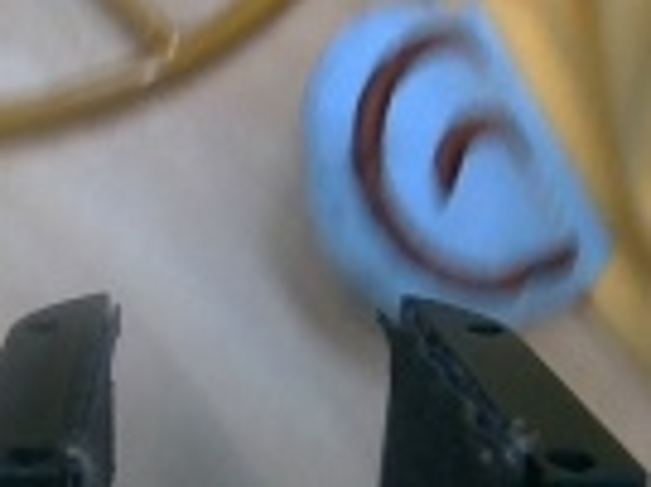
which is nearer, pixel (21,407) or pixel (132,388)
Pixel (21,407).
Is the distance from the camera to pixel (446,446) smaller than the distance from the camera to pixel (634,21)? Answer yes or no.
Yes.
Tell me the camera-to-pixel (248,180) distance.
14.9 cm.
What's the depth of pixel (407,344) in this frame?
9.8 cm.
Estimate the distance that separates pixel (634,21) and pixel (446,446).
7.0 cm.
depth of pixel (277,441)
13.2 cm.
